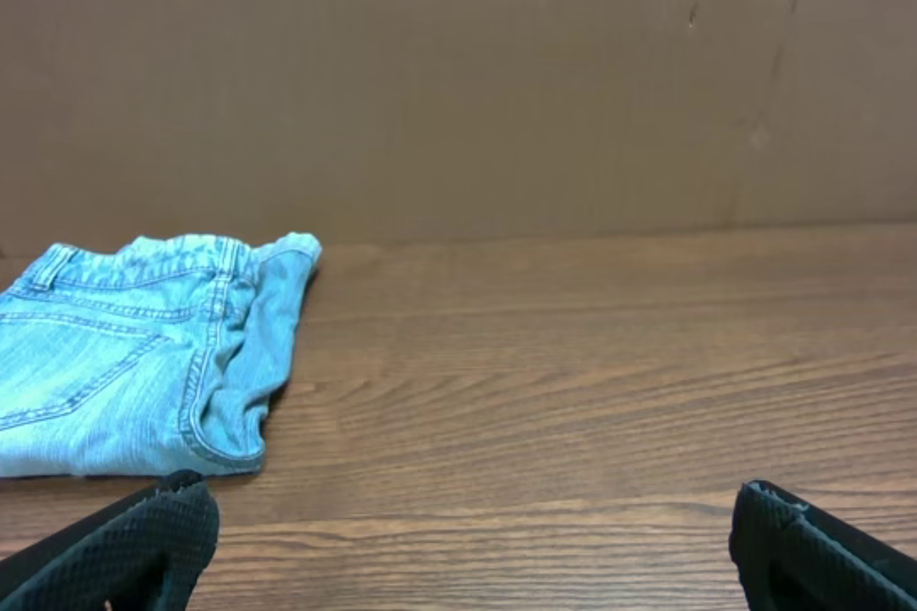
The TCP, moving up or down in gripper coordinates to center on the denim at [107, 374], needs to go 119 millimeters down.
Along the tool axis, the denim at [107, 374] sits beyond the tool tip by 222 millimeters.
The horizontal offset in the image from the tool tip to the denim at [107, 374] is 234 millimeters to the left.
